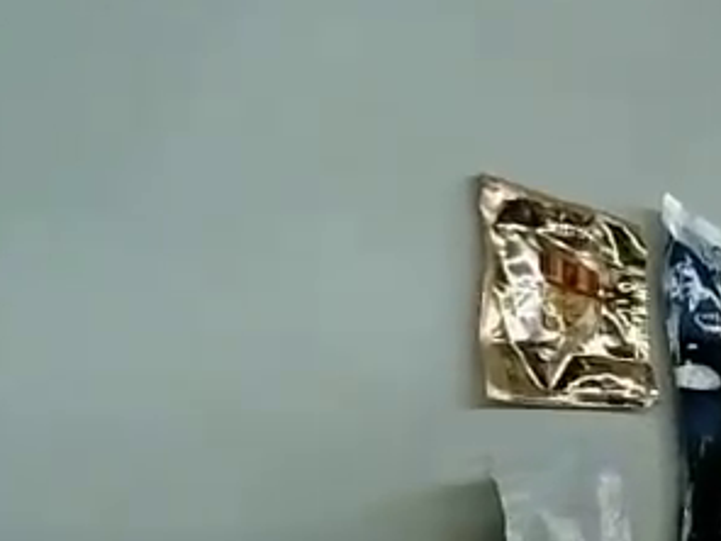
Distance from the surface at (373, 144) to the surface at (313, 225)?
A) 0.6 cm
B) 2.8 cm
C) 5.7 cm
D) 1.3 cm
B) 2.8 cm
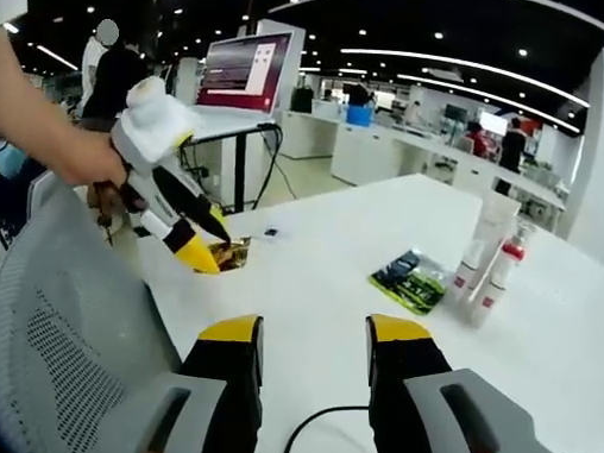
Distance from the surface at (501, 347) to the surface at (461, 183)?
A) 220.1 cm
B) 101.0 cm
A) 220.1 cm
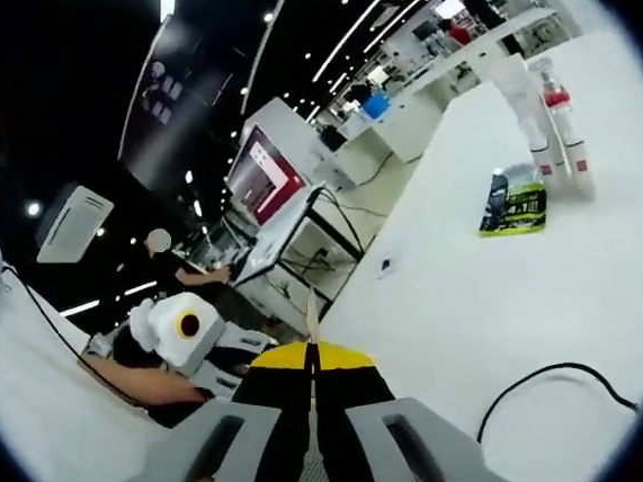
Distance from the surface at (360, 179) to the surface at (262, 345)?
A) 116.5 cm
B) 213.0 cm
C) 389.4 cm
C) 389.4 cm
